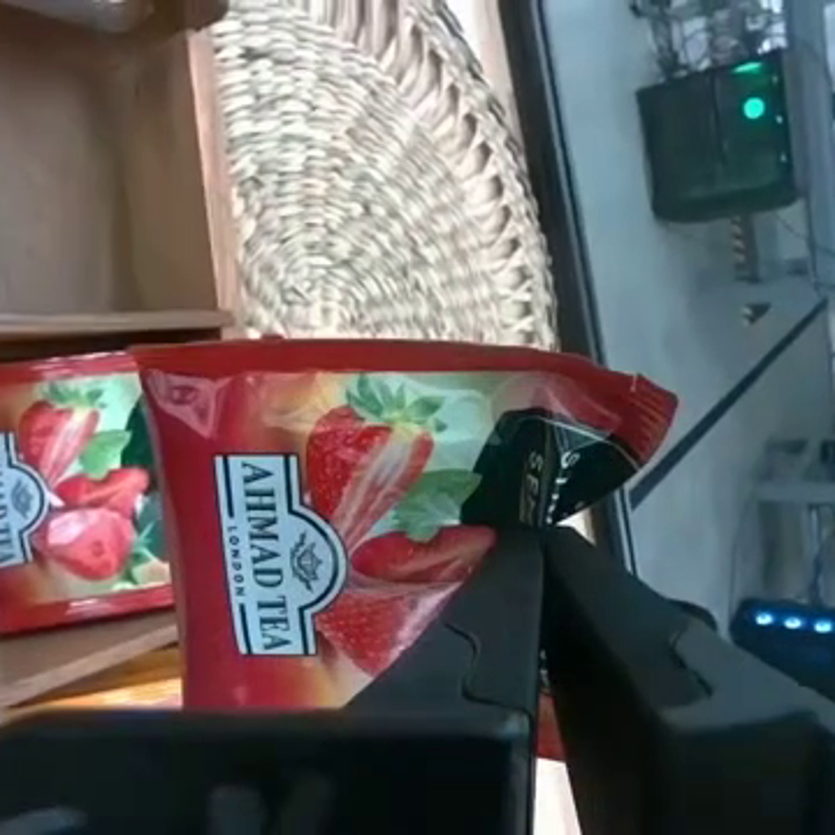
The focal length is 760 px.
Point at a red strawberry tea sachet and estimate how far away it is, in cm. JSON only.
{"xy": [59, 430], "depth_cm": 17.4}
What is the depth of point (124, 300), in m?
0.216
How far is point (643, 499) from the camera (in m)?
2.594
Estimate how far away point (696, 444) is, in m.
2.992
